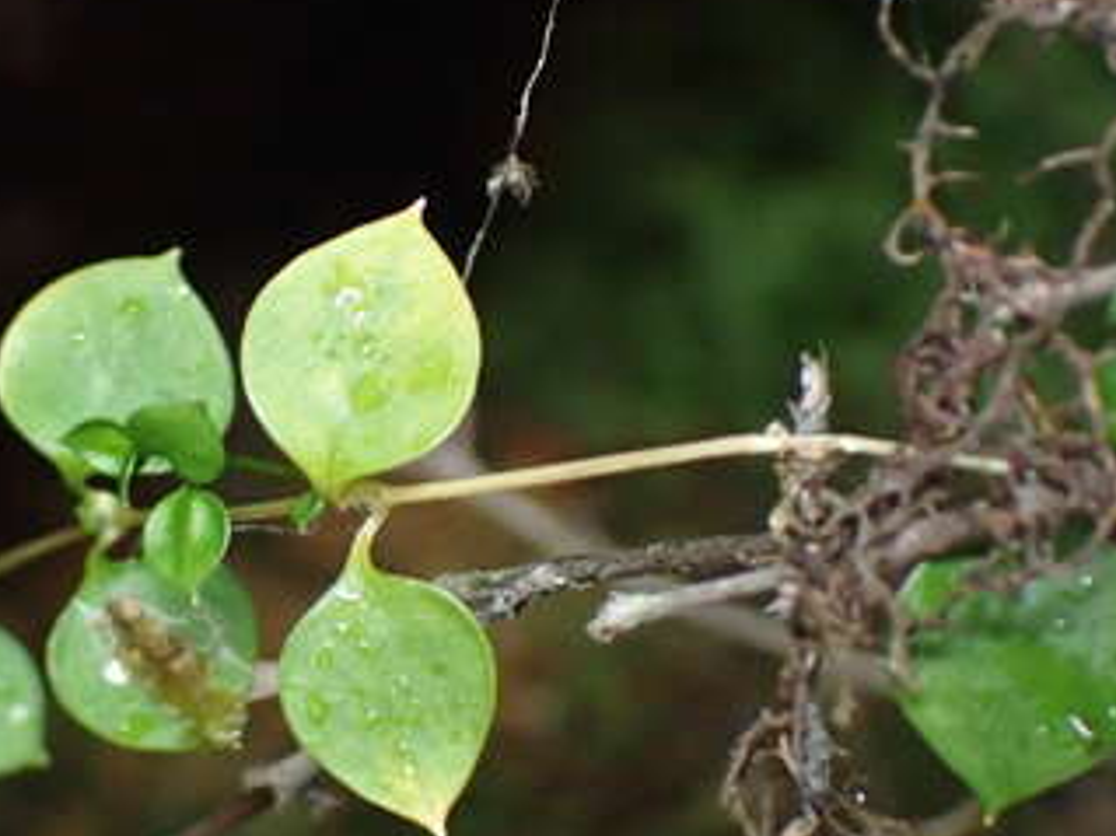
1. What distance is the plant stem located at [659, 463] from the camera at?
0.089 metres
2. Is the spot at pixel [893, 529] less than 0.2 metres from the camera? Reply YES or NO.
YES
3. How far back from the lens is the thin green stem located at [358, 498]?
0.092 metres
